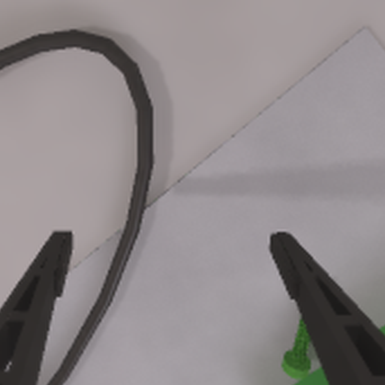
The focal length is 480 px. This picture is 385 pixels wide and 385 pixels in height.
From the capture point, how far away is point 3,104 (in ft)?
0.536

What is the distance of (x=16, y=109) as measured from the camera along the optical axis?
0.165m

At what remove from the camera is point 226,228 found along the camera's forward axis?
19.4 cm

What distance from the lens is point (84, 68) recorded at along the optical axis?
16.0 centimetres

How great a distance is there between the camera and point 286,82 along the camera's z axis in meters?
0.170

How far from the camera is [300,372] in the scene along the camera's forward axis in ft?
0.715
